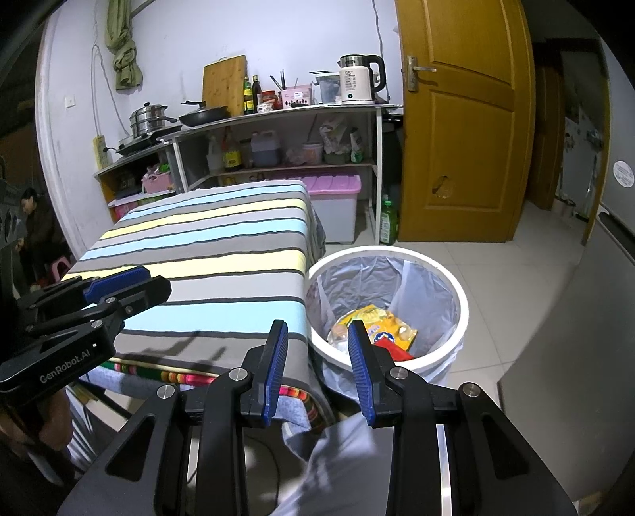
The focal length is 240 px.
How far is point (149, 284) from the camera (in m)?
0.131
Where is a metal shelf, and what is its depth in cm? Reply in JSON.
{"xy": [278, 113], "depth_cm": 90.8}
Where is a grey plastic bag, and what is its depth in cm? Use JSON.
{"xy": [357, 278], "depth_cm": 43.7}
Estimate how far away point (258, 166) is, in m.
1.335
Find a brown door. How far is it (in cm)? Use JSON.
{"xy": [464, 131], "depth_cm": 89.0}
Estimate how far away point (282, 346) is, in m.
0.106
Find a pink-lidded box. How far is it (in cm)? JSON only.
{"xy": [335, 187], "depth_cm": 113.9}
